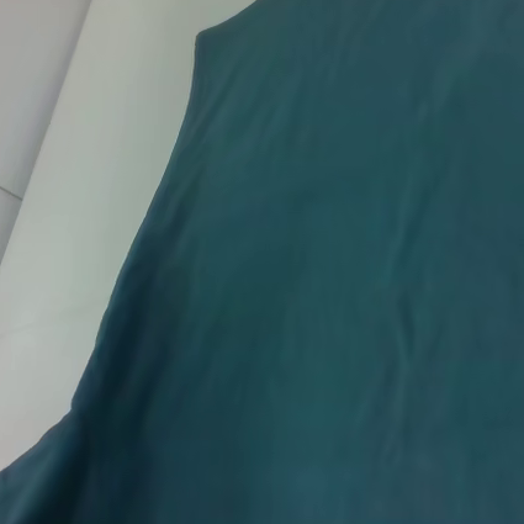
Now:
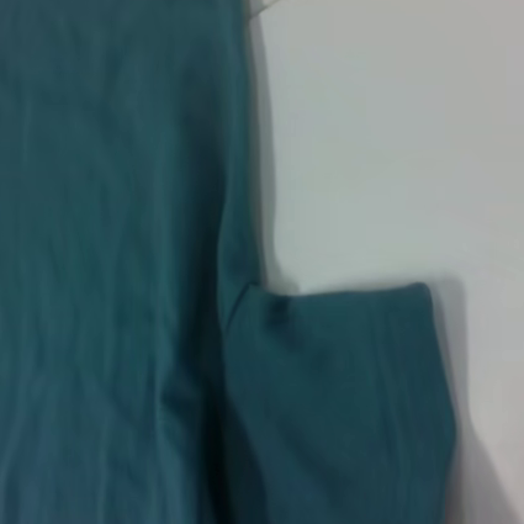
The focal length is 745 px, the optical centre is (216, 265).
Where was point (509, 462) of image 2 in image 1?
out of view
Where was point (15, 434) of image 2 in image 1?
out of view
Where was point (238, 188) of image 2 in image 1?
out of view
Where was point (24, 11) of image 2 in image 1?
out of view
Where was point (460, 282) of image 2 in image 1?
out of view
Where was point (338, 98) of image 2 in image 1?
out of view
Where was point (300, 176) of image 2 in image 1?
out of view
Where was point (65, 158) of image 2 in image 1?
out of view
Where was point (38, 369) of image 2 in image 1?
out of view
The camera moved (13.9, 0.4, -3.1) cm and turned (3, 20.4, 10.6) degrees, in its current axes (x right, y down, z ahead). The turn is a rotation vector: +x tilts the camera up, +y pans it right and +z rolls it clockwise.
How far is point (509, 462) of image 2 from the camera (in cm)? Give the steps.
In image 1: out of view, so can't triangulate
Depth by eye ≈ 23.4 cm
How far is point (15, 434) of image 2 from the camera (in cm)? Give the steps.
In image 1: out of view, so can't triangulate
Depth by eye ≈ 36.5 cm
